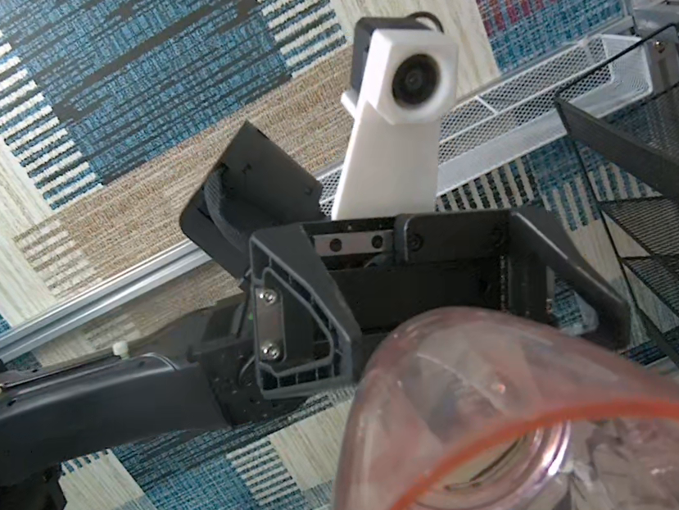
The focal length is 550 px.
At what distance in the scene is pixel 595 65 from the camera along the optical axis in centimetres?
57.5

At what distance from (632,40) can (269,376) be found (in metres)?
0.49

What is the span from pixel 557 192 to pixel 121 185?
52.4cm

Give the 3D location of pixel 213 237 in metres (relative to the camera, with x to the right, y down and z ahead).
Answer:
(-0.074, -0.009, 0.322)

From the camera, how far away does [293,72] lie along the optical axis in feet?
2.02

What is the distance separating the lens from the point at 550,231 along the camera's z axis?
23.7cm

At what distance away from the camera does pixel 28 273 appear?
684 mm

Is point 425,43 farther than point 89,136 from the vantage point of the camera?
No

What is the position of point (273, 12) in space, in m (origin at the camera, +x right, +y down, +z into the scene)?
(-0.071, -0.242, 0.591)

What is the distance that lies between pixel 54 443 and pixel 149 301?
337mm

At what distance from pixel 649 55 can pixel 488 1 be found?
17.0cm

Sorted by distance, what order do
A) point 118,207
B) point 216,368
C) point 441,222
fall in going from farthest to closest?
1. point 118,207
2. point 216,368
3. point 441,222

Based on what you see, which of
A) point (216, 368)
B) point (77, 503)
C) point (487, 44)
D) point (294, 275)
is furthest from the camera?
point (77, 503)

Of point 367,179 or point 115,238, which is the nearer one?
point 367,179

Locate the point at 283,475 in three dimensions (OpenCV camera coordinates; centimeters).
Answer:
(-8.4, 30.9, 82.5)

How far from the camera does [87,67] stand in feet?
1.97

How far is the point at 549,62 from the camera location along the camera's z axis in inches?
23.40

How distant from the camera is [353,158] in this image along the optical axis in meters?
0.25

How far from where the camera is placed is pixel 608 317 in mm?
195

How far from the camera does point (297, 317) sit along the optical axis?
0.22 meters

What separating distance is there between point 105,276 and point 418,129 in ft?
1.84

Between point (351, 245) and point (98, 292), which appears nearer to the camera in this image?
point (351, 245)

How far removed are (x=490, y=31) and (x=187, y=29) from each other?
328mm
